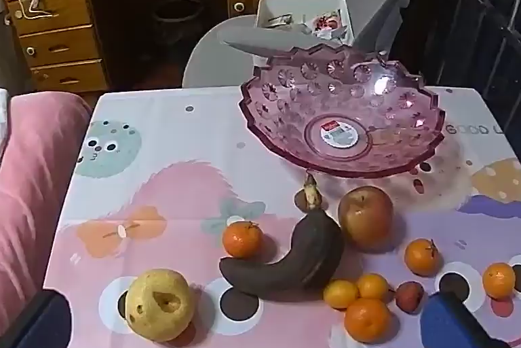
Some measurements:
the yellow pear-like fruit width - 6.7 cm.
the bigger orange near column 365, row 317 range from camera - 37.4 cm.
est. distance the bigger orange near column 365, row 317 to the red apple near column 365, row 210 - 11.5 cm.
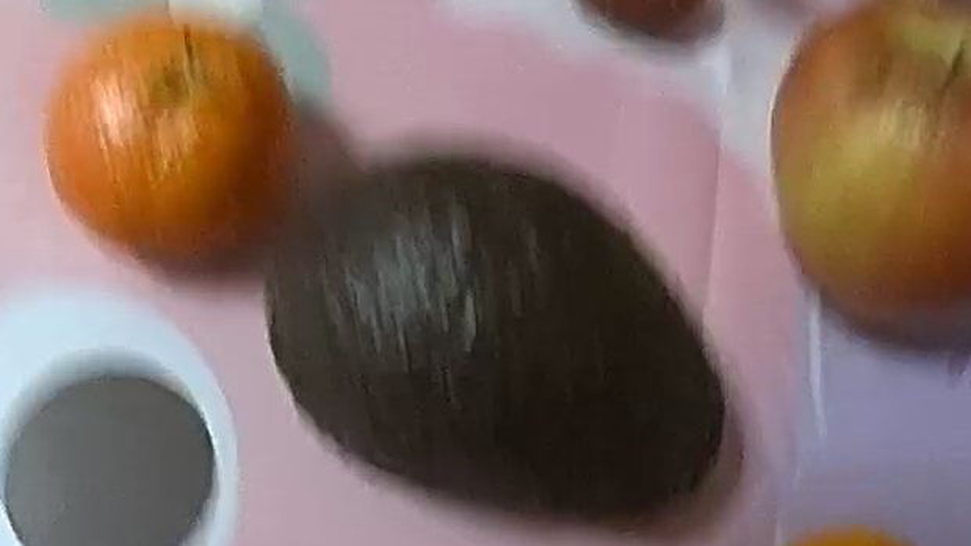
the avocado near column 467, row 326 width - 5.0 cm.
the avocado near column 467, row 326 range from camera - 13.0 cm.
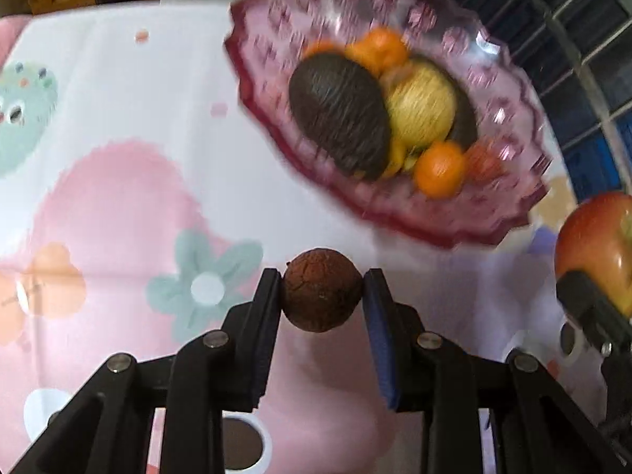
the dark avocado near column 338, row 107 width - 4.8 cm.
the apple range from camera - 9.7 cm.
